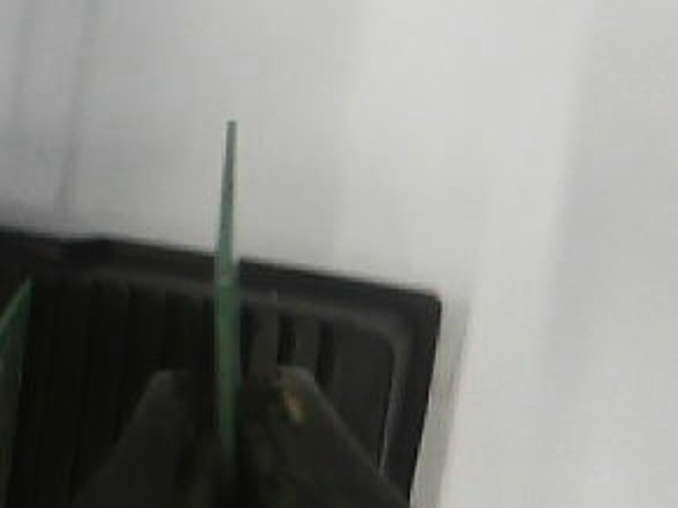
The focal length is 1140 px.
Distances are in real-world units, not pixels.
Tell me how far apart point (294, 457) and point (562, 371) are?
0.196m

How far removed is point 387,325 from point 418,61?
71 millimetres

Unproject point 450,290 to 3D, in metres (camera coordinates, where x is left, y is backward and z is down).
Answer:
(-0.028, -0.294, 0.009)

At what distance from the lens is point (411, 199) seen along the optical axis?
11.65 inches

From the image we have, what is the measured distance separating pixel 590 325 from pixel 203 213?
10.2cm

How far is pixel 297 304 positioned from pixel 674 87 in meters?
0.106

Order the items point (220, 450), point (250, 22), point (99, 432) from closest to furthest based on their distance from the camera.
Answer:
point (220, 450) < point (99, 432) < point (250, 22)

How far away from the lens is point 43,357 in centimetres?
27.4

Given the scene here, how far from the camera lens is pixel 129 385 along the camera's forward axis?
27.4 cm

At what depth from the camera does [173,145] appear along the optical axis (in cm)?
30.5

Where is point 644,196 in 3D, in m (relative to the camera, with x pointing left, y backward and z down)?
(-0.074, -0.288, -0.014)

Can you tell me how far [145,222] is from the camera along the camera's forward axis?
306 mm

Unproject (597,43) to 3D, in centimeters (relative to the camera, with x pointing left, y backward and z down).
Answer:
(-6.4, -28.9, -5.2)

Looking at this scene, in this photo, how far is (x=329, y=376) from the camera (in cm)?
26.4

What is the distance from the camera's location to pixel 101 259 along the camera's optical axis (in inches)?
11.49

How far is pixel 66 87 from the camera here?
0.310 metres

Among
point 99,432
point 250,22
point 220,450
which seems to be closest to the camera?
point 220,450

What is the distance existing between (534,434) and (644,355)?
33mm

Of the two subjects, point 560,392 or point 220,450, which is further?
point 560,392

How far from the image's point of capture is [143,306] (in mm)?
272

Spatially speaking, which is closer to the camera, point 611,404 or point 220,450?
point 220,450

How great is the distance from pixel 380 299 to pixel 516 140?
2.06 inches

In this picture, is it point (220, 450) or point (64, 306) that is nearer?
point (220, 450)
